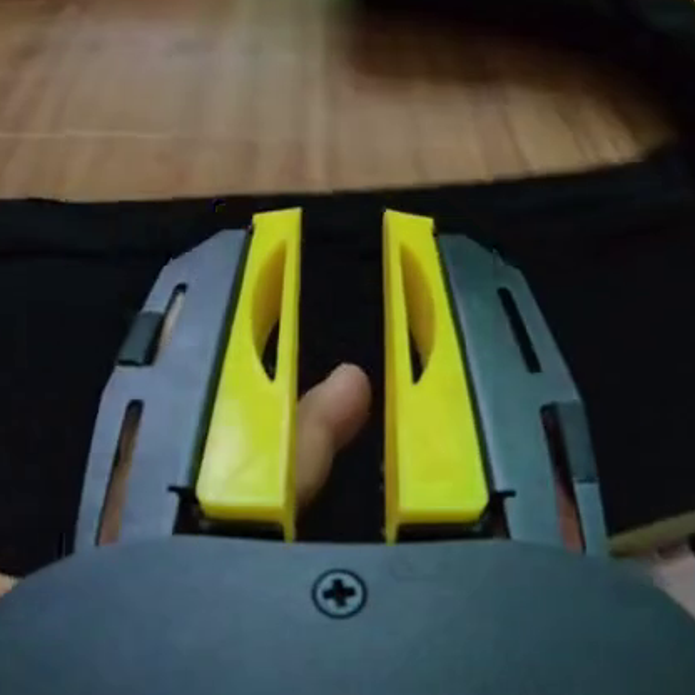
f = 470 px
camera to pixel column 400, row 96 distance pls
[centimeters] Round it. 49
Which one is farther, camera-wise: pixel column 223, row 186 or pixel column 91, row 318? pixel column 223, row 186
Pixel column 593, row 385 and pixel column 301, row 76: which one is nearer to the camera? pixel column 593, row 385
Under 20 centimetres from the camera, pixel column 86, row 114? no
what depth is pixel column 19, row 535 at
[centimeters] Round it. 28
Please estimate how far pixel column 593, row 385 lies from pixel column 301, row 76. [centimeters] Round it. 45
